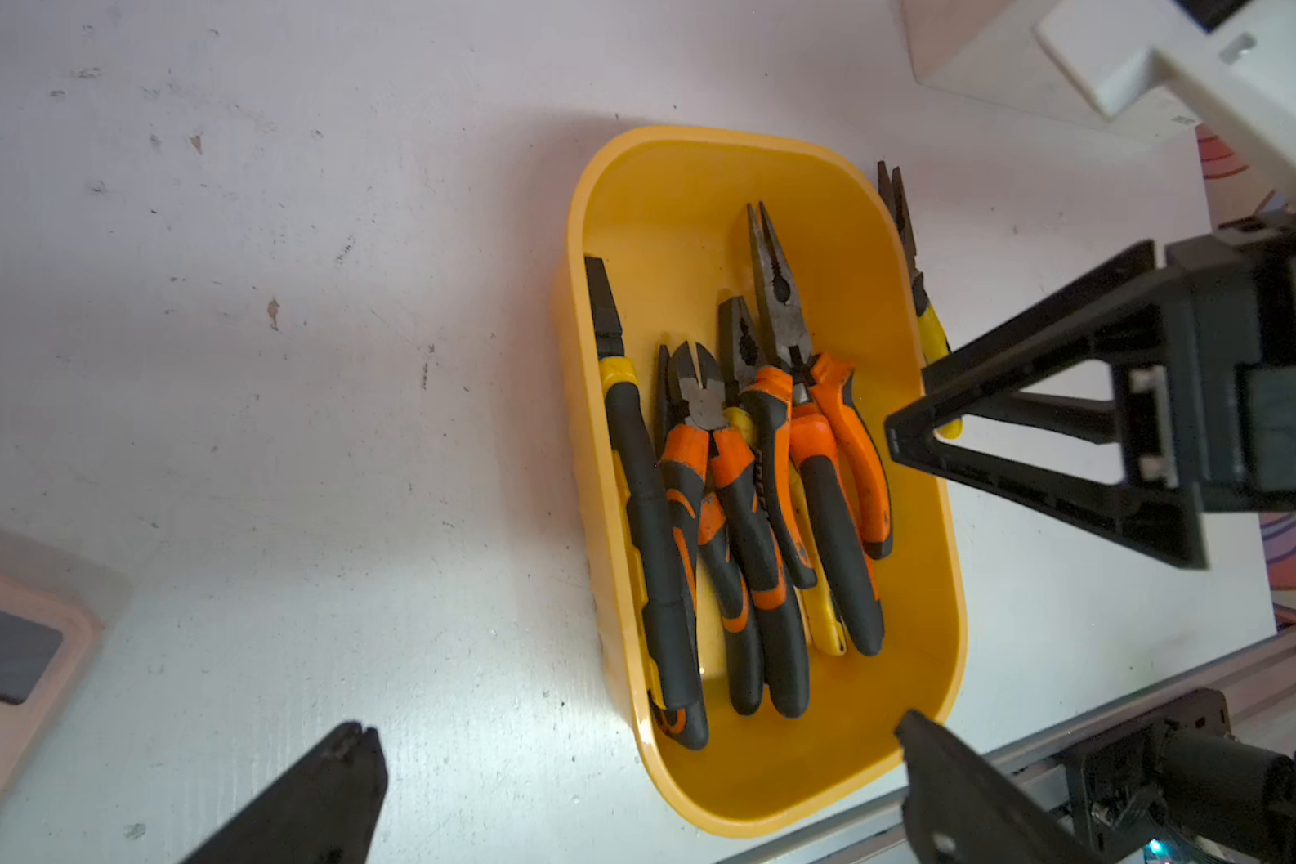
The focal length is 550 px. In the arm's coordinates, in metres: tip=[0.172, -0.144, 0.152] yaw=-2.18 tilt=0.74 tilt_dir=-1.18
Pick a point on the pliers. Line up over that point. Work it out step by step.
Pliers: pixel (797, 399)
Going straight down, the gripper lands at: (479, 624)
Gap right in the image: about 0.140 m
Gap up in the image: about 0.093 m
Image right, in the arm's axes = (cos(yaw), sin(yaw)) = (cos(-2.18), sin(-2.18)) = (-0.572, -0.820)
Image up, in the arm's axes = (-sin(yaw), cos(yaw)) = (0.820, -0.572)
Move = gap right * image right + gap up * image up = 0.140 * (-0.572, -0.820) + 0.093 * (0.820, -0.572) = (-0.004, -0.168) m
Target = tip + move = (0.172, -0.144) + (-0.004, -0.168) = (0.168, -0.312) m
Distance to move = sqrt((-0.004)^2 + (-0.168)^2) = 0.168 m
Lined up to begin with (within 0.02 m)? 0.168 >= 0.02, so no
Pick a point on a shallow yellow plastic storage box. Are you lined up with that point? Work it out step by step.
Shallow yellow plastic storage box: pixel (666, 188)
Going straight down, the gripper lands at: (479, 624)
Gap right in the image: about 0.065 m
Gap up in the image: about 0.170 m
Image right, in the arm's axes = (cos(yaw), sin(yaw)) = (cos(-2.18), sin(-2.18)) = (-0.572, -0.820)
Image up, in the arm's axes = (-sin(yaw), cos(yaw)) = (0.820, -0.572)
Move = gap right * image right + gap up * image up = 0.065 * (-0.572, -0.820) + 0.170 * (0.820, -0.572) = (0.102, -0.151) m
Target = tip + move = (0.172, -0.144) + (0.102, -0.151) = (0.274, -0.295) m
Distance to move = sqrt(0.102^2 + (-0.151)^2) = 0.182 m
Lined up (within 0.02 m)? 0.182 >= 0.02, so no
